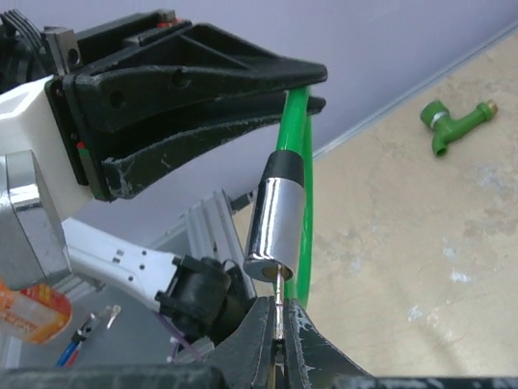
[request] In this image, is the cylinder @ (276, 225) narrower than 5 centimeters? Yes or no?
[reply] Yes.
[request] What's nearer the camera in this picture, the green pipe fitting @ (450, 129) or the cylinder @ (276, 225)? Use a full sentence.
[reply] Weighing the green pipe fitting @ (450, 129) against the cylinder @ (276, 225) for camera distance, the nearer is the cylinder.
